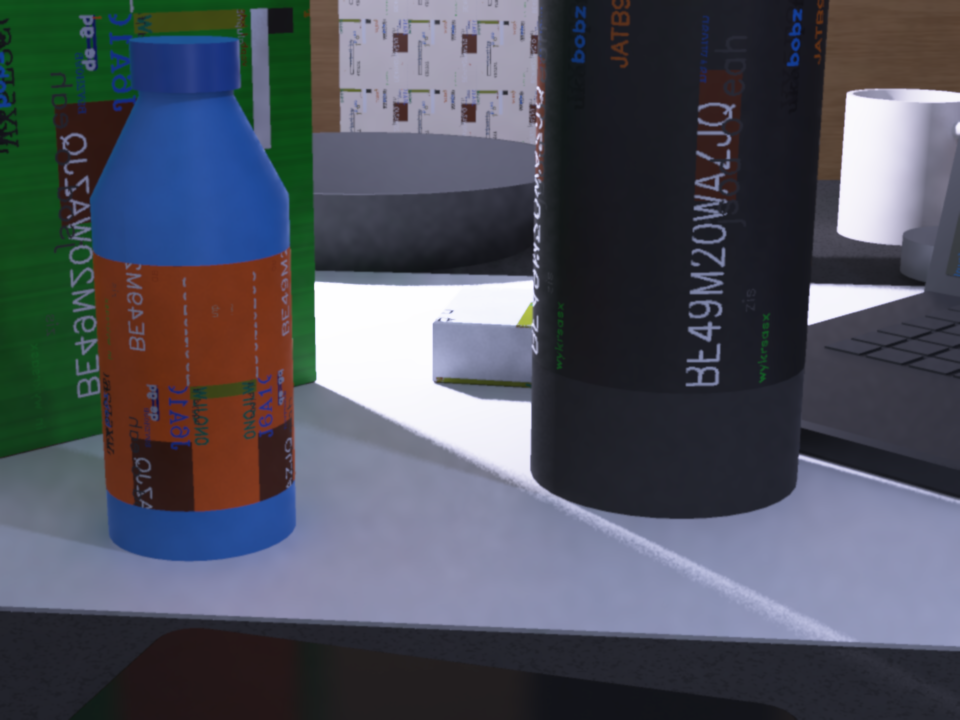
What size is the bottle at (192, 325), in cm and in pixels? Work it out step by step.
Physical size ≈ 14.6 cm
Endpoints: (184, 36), (200, 560)
Apparent size = √((200 - 184)² + (560 - 36)²) = 524 px
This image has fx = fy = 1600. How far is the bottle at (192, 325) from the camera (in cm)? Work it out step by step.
Depth = focal length · physical size / apparent size = 1600 · 14.6 / 524 = 44.6 cm
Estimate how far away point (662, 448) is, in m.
0.483
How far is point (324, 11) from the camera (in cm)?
273.1
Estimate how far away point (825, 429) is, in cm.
54.0
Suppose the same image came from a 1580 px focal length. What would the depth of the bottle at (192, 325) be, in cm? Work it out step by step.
Depth = focal length · physical size / apparent size = 1580 · 14.6 / 524 = 44.0 cm
